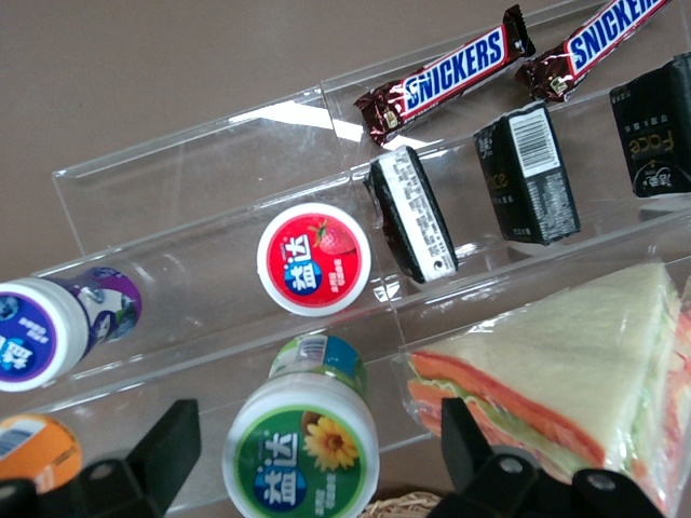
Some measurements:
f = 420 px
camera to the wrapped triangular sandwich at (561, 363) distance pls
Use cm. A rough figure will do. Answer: 16 cm
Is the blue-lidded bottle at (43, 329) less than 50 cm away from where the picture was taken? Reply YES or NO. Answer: YES
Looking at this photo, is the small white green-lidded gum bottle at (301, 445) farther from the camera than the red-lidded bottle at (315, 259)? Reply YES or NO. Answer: NO
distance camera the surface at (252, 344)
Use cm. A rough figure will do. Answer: 37 cm
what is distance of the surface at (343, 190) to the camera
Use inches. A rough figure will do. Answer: 14 in
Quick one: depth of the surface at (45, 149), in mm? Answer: 358 mm
